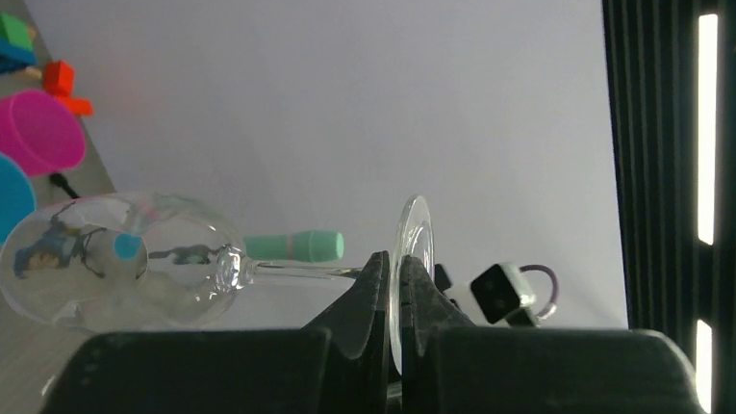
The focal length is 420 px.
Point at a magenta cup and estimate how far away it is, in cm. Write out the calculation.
Pixel: (38, 138)
Endpoints: (30, 91), (43, 173)
Span in pixels = sqrt((43 - 30)^2 + (173 - 91)^2) = 83 px
True span: about 8.6 cm
Distance = focal length * true span / span in pixels = 420 * 8.6 / 83 = 43.5 cm
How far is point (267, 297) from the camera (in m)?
0.87
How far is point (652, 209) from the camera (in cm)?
263.5
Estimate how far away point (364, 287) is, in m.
0.10
